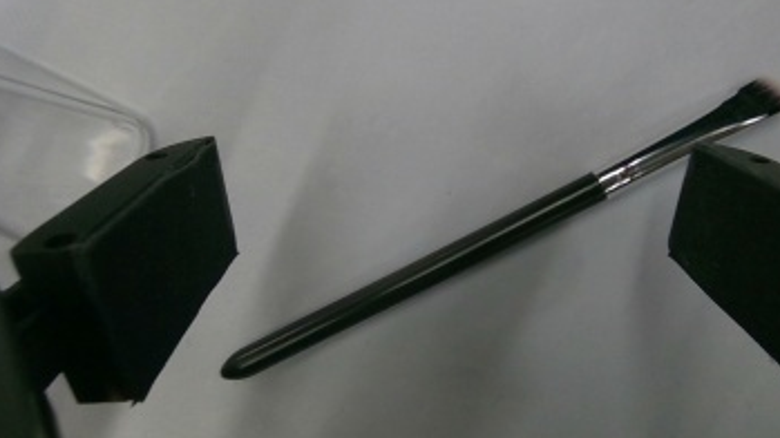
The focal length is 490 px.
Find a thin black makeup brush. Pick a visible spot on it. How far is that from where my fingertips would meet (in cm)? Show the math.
Where the fingertips would meet: at (446, 184), depth ≈ 10.8 cm
Thin black makeup brush: at (488, 240), depth ≈ 12.3 cm
Ahead = object depth − fingertip depth = 12.3 − 10.8 = 1.5 cm
Right of the fingertips ≈ 1.1 cm
Down from the fingertips ≈ 1.3 cm
Total distance = √(ahead² + right² + down²) = √(1.5² + 1.1² + 1.3²) = 2.3 cm
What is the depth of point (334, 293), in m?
0.126
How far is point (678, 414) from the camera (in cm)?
12.1
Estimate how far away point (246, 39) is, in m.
0.129
